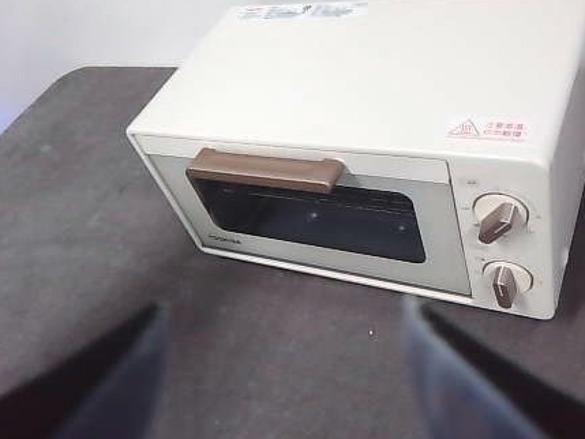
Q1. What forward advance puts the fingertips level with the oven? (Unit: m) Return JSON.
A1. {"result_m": 0.312}

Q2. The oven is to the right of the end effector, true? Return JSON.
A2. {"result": true}

